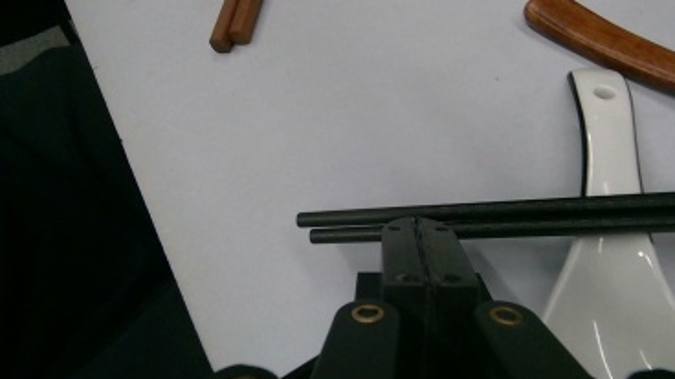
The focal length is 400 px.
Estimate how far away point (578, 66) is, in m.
0.140
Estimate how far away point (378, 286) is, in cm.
8.2
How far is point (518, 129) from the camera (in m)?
0.132
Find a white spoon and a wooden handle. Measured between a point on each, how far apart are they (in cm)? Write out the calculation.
White spoon: pixel (613, 315), depth ≈ 8.4 cm
Wooden handle: pixel (648, 63), depth ≈ 13.0 cm
Difference across the image ≈ 8.2 cm
Depth difference = 13.0 - 8.4 = 4.6 cm
Total distance = √(difference across the image² + depth difference²) = √(8.2² + 4.6²) = 9.4 cm
